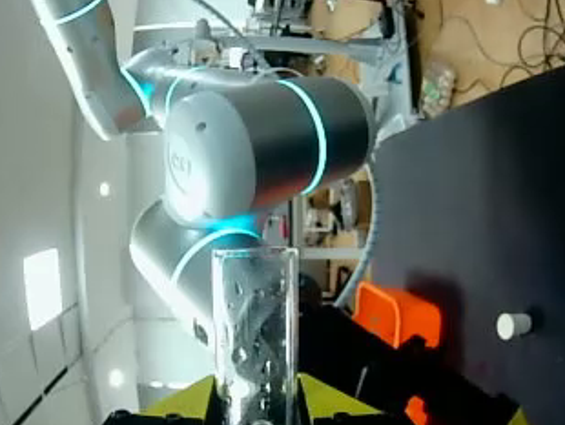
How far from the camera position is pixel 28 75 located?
241.6cm

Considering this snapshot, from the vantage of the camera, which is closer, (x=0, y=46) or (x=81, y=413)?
(x=0, y=46)

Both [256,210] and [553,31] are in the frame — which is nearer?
[256,210]

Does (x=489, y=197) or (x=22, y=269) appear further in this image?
(x=22, y=269)

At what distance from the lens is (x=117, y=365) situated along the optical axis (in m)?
4.322

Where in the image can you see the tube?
(254, 325)

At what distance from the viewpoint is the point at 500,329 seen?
0.937 ft

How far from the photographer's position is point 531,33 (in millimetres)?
1064

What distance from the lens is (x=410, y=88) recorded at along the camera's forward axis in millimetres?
2047

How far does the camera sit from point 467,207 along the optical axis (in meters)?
0.395

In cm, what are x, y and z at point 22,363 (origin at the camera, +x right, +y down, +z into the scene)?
(-193.2, 111.8, 225.9)

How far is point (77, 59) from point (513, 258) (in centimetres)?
58.3

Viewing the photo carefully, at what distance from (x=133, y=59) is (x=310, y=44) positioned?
189.2 centimetres

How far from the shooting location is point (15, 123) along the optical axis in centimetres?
230.3

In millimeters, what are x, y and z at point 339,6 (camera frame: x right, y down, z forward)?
(587, -2017, 3385)

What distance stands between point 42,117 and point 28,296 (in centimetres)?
148.5

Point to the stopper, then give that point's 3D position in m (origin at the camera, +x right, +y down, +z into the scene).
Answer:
(513, 321), at (0.195, 0.088, 0.274)

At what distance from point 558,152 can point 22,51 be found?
320.1 cm

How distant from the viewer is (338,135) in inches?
11.67
